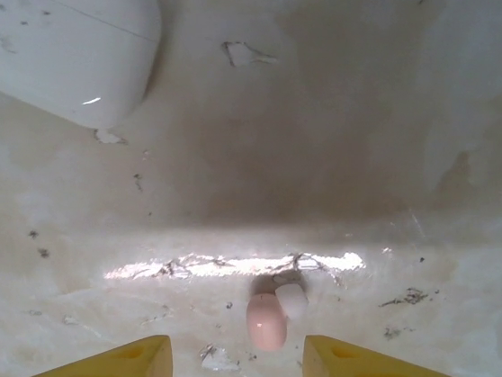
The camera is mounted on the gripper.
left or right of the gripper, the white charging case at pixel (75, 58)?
left

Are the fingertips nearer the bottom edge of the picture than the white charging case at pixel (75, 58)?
yes

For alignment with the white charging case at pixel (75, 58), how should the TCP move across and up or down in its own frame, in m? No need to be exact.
0.04 m to the left / 0.07 m up

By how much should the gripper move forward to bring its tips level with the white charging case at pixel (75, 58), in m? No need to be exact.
0.03 m

